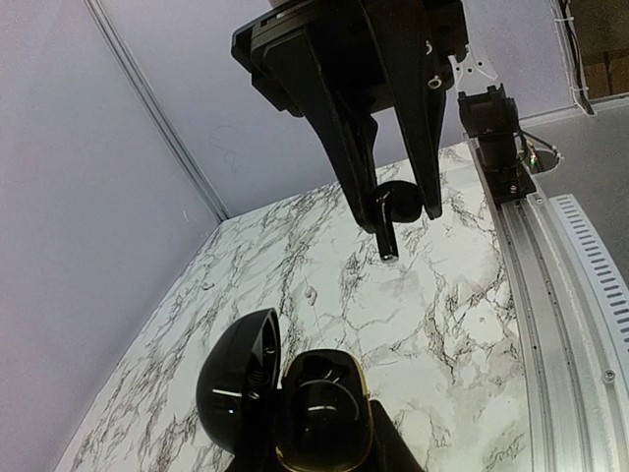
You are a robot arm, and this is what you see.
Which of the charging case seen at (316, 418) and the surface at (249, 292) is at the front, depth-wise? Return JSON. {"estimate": "charging case seen at (316, 418)"}
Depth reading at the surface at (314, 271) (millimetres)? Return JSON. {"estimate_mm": 519}
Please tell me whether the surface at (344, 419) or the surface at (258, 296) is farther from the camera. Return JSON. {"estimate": "surface at (258, 296)"}
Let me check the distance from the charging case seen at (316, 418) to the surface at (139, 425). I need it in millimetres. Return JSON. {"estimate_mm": 486}
